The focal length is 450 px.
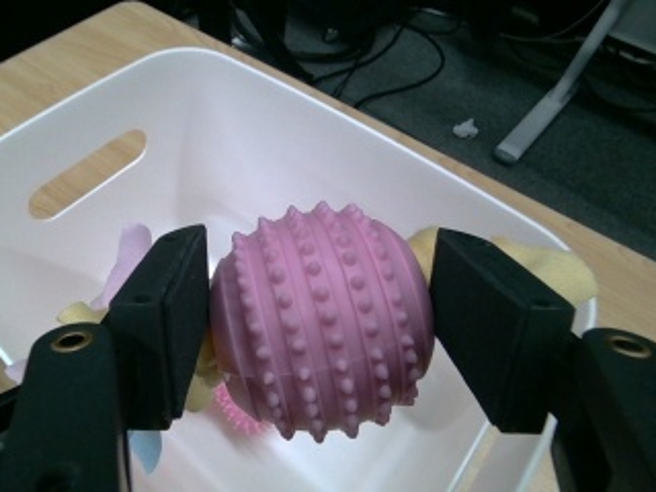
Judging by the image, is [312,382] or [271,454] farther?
[271,454]

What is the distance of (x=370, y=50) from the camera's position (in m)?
1.67

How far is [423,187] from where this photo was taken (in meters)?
0.23

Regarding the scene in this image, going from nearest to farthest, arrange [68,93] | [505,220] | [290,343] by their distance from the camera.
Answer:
[290,343]
[505,220]
[68,93]

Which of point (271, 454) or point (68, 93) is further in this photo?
point (68, 93)

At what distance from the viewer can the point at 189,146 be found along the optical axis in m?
0.30

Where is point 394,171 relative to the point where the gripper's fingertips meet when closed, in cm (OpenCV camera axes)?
(3.6, -4.5, 12.3)

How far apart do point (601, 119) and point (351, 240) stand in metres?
1.77

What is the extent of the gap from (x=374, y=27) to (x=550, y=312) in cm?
181.1

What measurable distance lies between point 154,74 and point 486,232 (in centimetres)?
20.4

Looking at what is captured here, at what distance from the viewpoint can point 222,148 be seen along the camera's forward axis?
30.5 cm

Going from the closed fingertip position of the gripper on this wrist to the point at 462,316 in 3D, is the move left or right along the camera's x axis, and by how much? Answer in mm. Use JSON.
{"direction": "right", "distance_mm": 29}

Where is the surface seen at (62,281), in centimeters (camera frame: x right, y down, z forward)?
(-17.2, 2.3, 27.2)

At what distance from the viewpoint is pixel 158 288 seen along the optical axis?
7.3cm

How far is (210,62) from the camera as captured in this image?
10.20 inches

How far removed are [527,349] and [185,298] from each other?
0.06m

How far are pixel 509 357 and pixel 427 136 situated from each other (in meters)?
1.44

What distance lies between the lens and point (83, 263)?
286mm

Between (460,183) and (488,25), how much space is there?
142.2 centimetres

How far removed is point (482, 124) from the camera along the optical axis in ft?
4.91

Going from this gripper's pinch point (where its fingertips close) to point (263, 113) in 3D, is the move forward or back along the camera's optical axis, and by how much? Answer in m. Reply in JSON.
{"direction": "forward", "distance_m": 0.153}

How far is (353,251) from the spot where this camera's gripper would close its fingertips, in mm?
18

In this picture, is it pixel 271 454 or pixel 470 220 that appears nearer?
pixel 470 220

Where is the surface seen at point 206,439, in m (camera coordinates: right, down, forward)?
(-0.076, 0.120, 0.269)

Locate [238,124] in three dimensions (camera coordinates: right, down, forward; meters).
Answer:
(-0.058, -0.079, 0.284)

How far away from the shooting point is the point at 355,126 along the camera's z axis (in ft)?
0.76

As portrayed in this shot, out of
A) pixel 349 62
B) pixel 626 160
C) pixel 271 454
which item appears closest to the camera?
pixel 271 454
